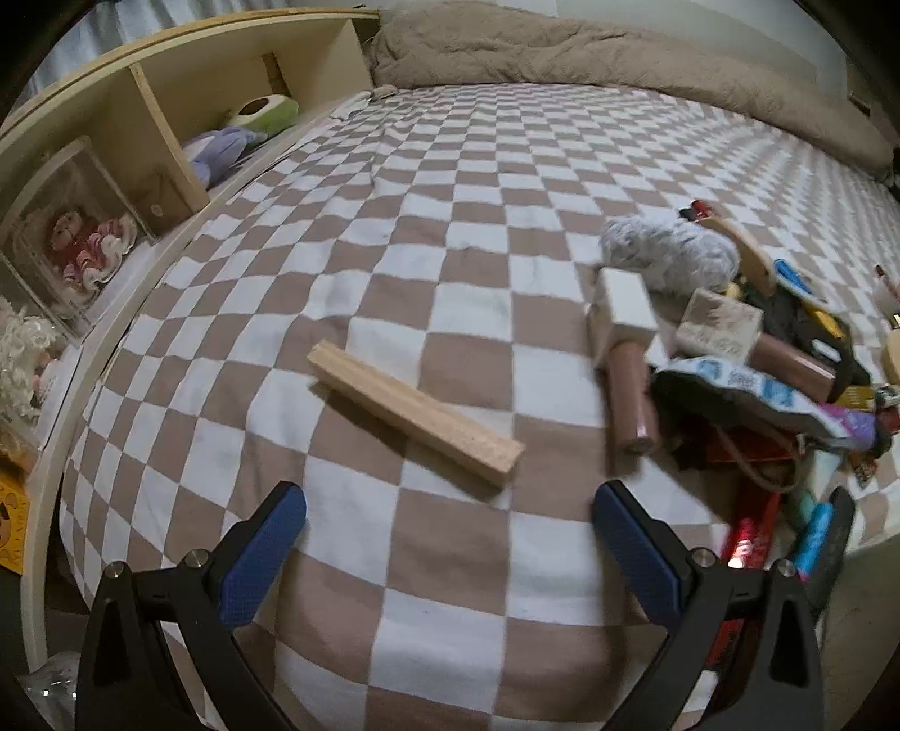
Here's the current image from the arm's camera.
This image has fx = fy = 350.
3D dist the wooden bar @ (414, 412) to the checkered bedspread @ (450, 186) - 234mm.
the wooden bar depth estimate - 125mm.
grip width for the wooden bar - 17mm.
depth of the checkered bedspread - 268mm.
